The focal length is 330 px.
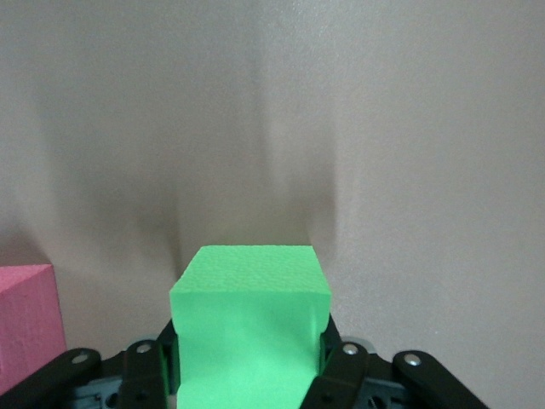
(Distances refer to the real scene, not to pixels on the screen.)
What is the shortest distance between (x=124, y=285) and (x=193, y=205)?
2.33 inches

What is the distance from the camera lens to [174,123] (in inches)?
6.50

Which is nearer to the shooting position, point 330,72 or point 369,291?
point 330,72

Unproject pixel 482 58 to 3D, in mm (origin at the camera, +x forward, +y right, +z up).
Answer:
(165, 105, 76)

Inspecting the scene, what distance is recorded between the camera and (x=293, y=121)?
16.7cm

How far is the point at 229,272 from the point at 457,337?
0.481ft

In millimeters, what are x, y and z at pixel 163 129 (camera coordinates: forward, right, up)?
(166, -56, 39)

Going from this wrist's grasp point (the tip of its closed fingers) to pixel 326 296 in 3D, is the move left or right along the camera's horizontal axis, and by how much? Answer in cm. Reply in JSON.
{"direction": "right", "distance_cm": 2.9}

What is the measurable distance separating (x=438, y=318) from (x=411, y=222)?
60mm

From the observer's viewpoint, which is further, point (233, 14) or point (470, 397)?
point (233, 14)

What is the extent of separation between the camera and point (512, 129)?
0.564 feet

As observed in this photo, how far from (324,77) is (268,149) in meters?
0.045

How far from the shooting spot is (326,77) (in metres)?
0.164

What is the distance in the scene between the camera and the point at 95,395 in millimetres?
103

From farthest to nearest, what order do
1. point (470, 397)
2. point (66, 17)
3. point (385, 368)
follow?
point (66, 17)
point (385, 368)
point (470, 397)

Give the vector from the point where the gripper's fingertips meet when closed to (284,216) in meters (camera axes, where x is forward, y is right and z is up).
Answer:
(0.012, 0.015, 0.058)

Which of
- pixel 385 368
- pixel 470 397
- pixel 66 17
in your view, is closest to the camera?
pixel 470 397

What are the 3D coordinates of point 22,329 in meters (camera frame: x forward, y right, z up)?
(0.153, -0.118, -0.056)

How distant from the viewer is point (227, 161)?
0.557 ft

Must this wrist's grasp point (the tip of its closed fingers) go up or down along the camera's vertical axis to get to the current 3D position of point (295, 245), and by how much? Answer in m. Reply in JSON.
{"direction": "up", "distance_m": 0.042}

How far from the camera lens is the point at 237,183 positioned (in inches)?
6.77

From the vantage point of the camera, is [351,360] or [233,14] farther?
[233,14]

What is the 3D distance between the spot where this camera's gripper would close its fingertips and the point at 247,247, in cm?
4.3

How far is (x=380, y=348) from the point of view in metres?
0.193

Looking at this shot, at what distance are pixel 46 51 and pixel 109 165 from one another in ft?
0.196

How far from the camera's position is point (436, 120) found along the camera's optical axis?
17.0 centimetres

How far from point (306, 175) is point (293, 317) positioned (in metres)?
0.077
